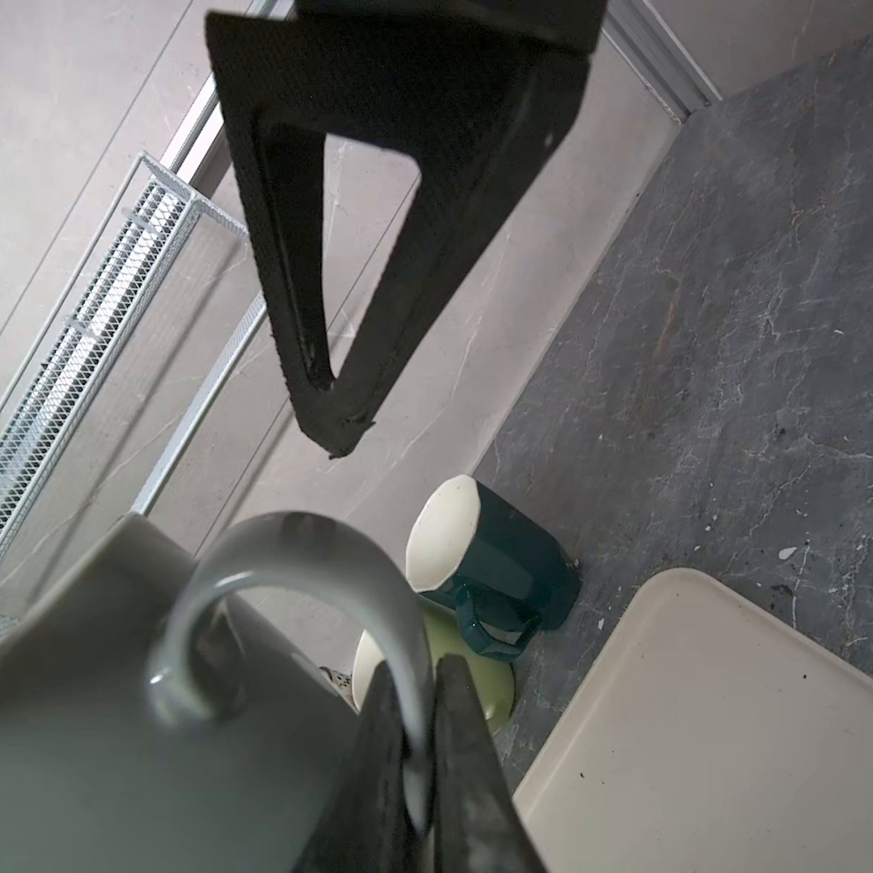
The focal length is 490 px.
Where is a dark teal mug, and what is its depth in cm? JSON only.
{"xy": [488, 565], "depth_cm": 31.8}
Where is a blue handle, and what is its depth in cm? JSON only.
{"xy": [478, 638], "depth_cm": 29.5}
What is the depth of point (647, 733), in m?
0.274
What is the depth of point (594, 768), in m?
0.288
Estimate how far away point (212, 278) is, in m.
0.511
